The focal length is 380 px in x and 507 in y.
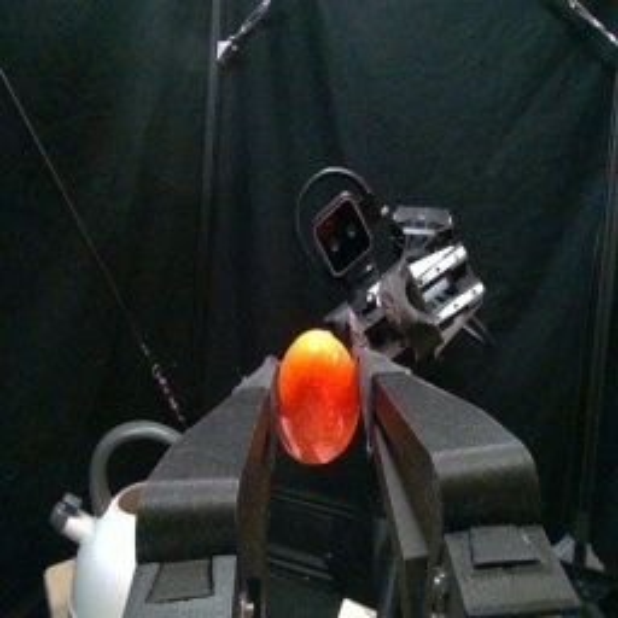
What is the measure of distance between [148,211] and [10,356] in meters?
0.254

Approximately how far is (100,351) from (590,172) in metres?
0.829

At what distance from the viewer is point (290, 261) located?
0.719 m

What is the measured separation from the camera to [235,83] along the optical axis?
727mm

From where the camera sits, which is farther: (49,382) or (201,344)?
(201,344)

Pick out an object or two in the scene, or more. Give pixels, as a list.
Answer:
- carrot (317, 406)

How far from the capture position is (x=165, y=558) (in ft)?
0.229

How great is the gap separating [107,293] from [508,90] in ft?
2.340

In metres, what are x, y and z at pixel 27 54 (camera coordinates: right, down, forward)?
(-0.352, -0.241, 0.468)

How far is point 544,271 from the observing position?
653 millimetres

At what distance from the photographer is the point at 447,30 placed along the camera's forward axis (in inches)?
26.31

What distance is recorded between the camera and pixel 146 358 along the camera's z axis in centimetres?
64.1

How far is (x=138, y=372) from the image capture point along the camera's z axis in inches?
24.82

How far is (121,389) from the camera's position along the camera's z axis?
60.4 cm

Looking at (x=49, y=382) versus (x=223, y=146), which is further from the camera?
(x=223, y=146)

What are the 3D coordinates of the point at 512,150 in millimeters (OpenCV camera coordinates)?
(355, -211, 657)

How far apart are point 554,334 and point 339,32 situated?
559 mm
